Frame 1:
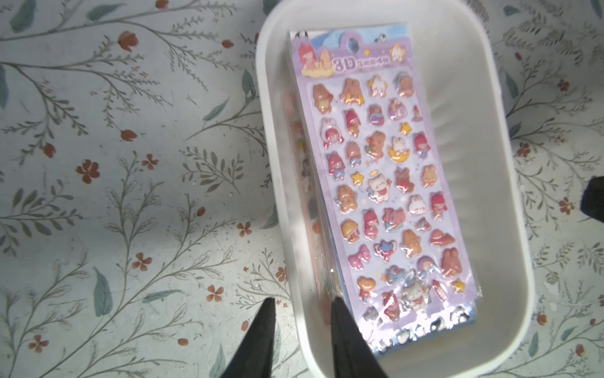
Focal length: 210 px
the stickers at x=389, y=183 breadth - 10 centimeters
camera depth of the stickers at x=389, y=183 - 15 centimeters
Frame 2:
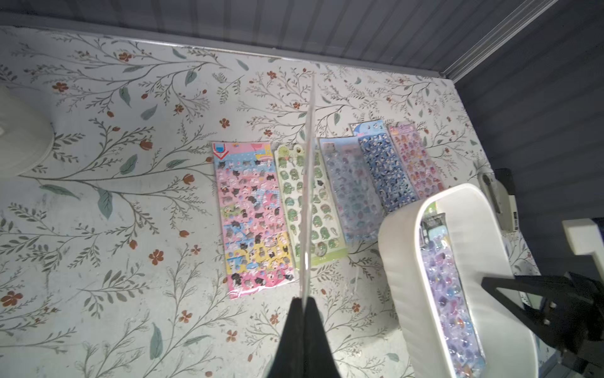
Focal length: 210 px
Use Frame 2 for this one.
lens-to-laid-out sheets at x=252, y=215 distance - 33 centimeters
